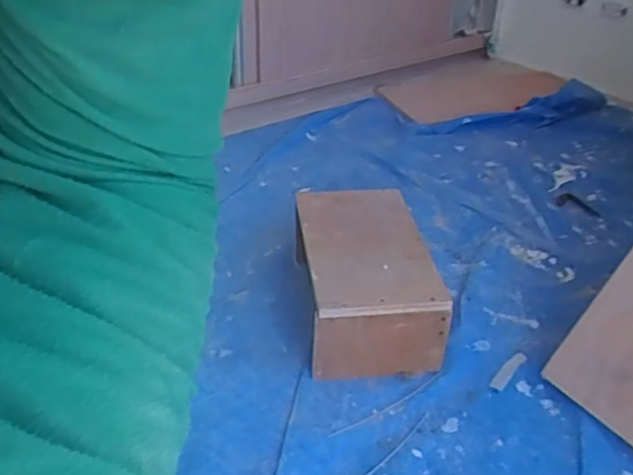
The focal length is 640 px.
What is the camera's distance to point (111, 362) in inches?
8.81

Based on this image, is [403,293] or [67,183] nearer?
[67,183]

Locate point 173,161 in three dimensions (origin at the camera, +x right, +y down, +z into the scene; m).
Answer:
(-0.060, -0.032, 0.270)

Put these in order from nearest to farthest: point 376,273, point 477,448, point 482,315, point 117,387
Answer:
point 117,387, point 477,448, point 376,273, point 482,315

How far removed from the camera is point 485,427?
1082 millimetres

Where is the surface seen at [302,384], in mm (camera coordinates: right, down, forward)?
(-25, 260, 1134)

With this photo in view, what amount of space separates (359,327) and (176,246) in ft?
2.765

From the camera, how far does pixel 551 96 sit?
2208mm

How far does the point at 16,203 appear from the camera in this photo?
0.847 ft

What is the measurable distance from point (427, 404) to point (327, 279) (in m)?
0.281

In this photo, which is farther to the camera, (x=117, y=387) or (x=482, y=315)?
(x=482, y=315)

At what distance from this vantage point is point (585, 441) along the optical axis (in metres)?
1.044

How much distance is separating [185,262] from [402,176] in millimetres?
1695

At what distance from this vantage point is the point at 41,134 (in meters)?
0.256

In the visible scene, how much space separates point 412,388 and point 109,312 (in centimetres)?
98.6

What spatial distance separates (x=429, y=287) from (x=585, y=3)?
5.545 feet

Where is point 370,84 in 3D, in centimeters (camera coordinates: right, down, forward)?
(19.7, -55.3, 232.0)

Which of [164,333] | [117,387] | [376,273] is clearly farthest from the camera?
[376,273]

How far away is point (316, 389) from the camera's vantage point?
3.694ft

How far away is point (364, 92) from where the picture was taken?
7.537 feet

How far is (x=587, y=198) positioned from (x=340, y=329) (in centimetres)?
103.4

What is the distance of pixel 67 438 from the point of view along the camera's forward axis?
0.658 ft

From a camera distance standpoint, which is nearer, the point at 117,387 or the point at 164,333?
the point at 117,387
